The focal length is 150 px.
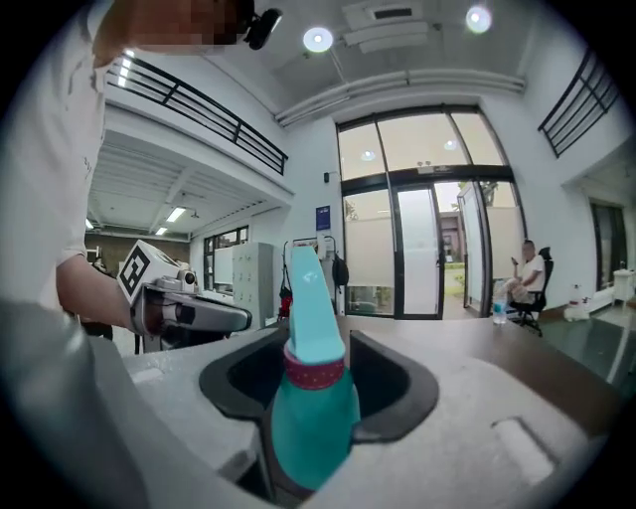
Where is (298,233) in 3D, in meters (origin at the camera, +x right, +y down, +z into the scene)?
(-0.405, -0.459, 2.862)

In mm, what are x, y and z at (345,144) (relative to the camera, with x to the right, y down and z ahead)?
(556, -2438, 2809)

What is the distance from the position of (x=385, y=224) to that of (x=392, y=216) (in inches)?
7.12

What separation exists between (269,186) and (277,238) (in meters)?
1.075

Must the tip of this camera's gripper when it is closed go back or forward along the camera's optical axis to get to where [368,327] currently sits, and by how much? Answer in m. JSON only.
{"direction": "forward", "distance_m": 0.546}

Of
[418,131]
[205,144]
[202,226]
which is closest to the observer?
[205,144]

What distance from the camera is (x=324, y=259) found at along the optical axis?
101.95 inches

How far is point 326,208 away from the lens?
103.07 inches

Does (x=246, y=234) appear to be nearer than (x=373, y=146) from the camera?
No

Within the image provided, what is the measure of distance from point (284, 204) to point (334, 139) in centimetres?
173.3

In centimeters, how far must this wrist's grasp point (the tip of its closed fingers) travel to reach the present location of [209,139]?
231.7

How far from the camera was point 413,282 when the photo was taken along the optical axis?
223.6 centimetres

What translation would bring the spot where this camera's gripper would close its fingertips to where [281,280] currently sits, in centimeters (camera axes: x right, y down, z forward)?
(-76.4, 43.3, 288.7)

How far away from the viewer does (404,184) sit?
228.1 cm

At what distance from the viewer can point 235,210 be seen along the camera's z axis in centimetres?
355.2

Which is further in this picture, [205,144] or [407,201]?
[407,201]

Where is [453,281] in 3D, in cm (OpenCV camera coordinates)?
(237.5, 44.1, 214.1)

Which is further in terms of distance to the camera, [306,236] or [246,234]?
[246,234]

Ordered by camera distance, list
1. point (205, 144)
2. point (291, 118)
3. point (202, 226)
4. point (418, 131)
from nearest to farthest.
point (205, 144), point (418, 131), point (291, 118), point (202, 226)

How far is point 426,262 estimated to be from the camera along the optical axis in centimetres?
215.8

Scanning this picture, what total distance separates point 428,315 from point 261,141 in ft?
14.449

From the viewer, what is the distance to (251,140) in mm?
2230

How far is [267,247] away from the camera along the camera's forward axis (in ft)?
9.849

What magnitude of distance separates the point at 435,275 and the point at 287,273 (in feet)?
8.307

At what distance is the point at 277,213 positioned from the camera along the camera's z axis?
313.3 cm

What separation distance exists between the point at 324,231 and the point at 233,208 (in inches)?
99.57

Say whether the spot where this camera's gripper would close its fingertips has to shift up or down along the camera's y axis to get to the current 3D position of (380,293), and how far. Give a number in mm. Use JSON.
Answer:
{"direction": "down", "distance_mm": 589}
